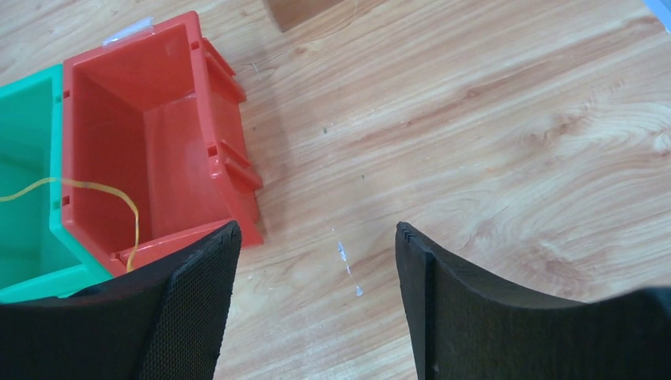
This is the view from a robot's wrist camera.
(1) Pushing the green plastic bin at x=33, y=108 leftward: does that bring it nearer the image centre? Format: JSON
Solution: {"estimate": "no"}
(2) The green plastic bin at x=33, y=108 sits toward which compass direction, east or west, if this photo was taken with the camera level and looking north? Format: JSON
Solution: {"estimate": "west"}
